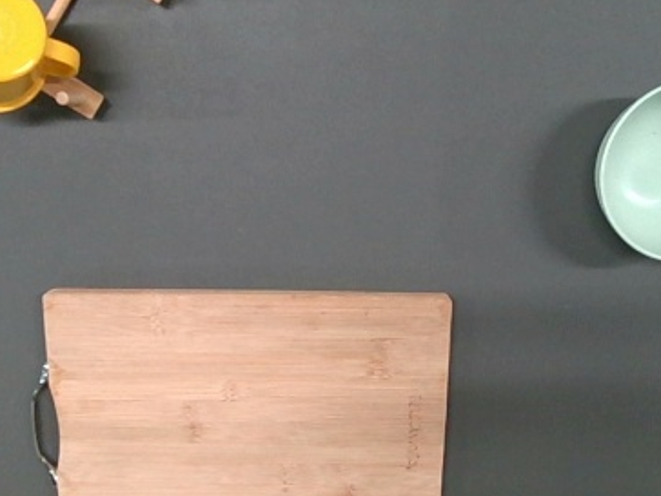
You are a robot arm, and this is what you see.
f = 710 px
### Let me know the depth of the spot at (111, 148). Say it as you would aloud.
fifty-six centimetres

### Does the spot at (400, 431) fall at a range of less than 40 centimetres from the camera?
no

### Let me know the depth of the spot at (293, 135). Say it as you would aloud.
fifty-six centimetres

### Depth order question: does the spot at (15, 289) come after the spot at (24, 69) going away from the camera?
yes

